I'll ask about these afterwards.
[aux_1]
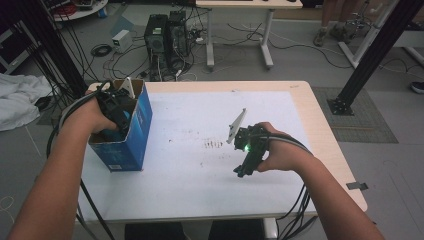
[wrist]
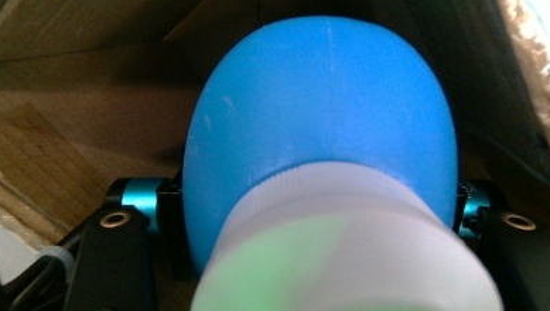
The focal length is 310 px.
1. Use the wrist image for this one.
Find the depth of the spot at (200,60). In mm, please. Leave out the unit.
206
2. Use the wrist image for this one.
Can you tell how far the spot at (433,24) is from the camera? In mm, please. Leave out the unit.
67
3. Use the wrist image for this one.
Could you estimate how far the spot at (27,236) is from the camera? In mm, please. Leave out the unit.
62
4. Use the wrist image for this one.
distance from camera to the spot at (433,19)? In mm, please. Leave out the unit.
69
